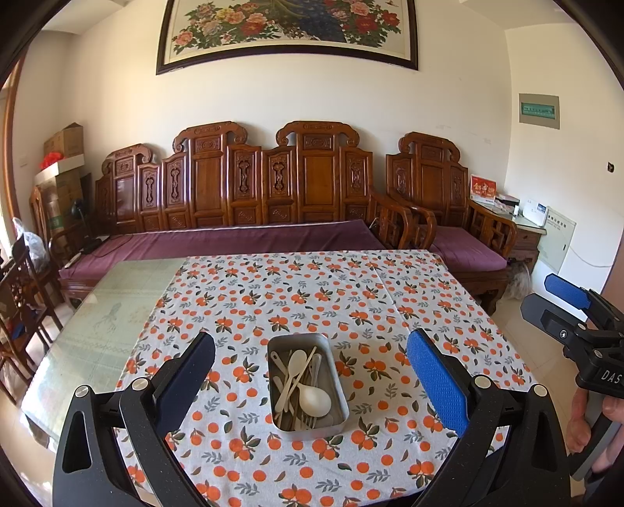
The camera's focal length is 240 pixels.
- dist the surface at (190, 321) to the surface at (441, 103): 197.7 centimetres
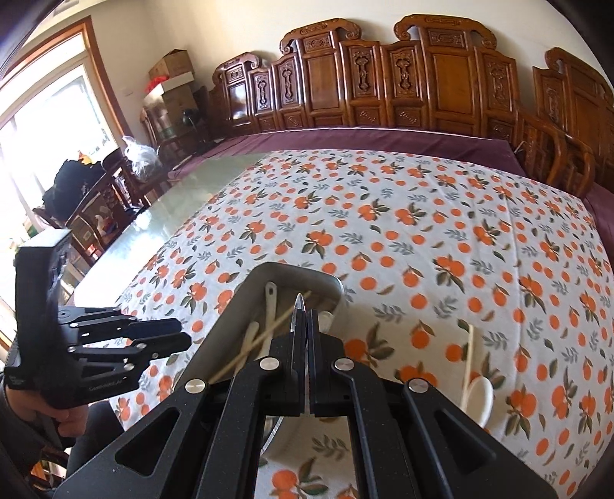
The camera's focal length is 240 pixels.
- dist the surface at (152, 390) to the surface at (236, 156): 82.4 centimetres
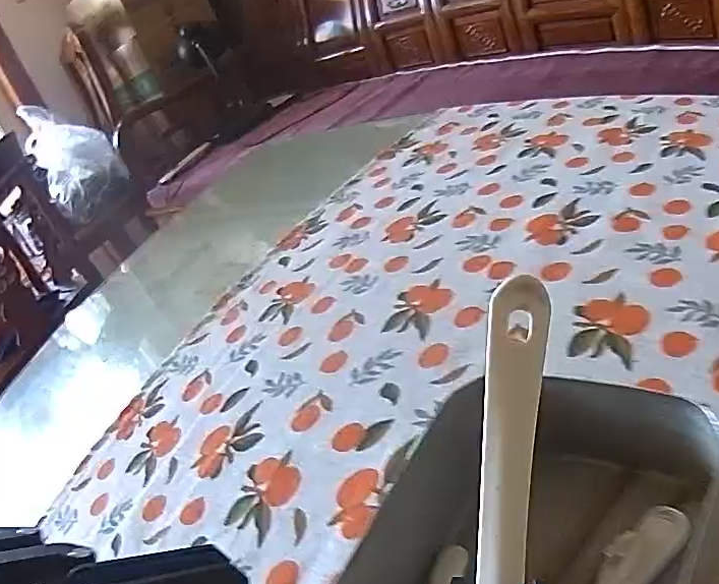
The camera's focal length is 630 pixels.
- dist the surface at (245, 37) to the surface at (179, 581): 210.4 centimetres
